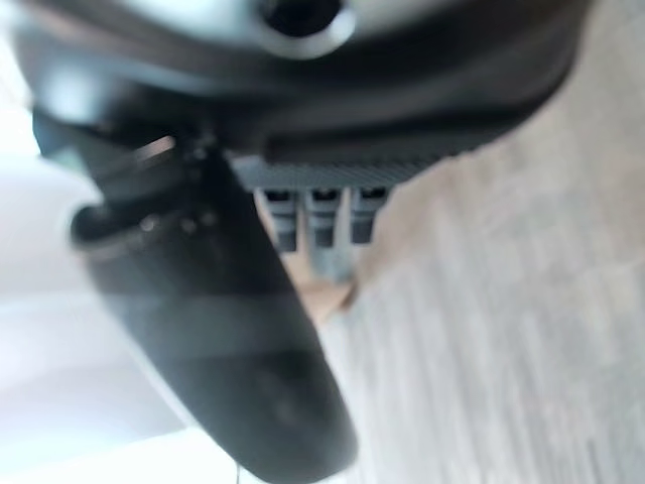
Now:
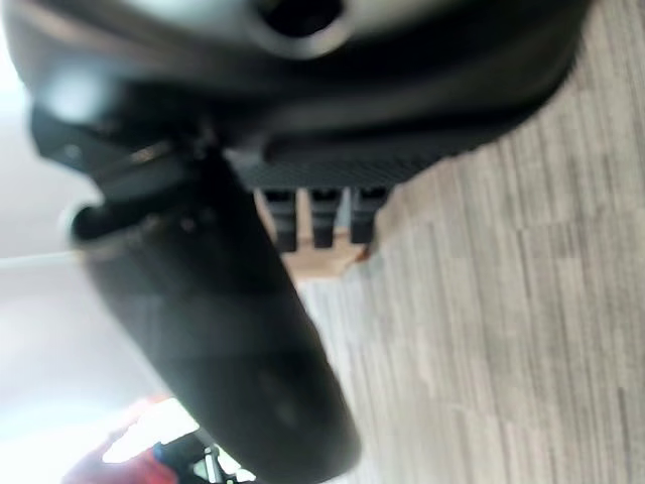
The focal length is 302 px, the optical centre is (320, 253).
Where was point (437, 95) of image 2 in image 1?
on the gripper
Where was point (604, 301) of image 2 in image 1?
[565, 352]
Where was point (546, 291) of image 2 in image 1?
[514, 341]
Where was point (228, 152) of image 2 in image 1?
on the gripper
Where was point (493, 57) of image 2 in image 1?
on the gripper
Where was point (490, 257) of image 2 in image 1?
[461, 306]
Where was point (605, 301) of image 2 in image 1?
[566, 352]
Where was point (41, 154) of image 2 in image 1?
on the gripper
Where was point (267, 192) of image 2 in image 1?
on the gripper
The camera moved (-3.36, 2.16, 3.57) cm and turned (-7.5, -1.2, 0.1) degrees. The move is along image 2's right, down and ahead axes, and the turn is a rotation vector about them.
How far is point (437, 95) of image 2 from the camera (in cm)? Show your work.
Match in image 1: it moves with the camera, so can't triangulate
Estimated depth ≈ 5.6 cm
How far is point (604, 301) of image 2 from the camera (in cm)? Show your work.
Match in image 1: (565, 352)
Lens distortion: small
Corrected for the turn = (565, 352) rotated by (7.5, 1.2, -0.1) degrees = (567, 311)
Disparity in x = 567 - 604 = -37 px
Pixels from centre = 567 - 320 = 247 px
Depth = (focal length × move right - pixels from centre × move ahead) / disparity = (302 × (-3.36) - 247 × 3.57) / (-37) = (-1014.72 - 881.79) / (-37) = -1896.51 / (-37) = 51.3 cm
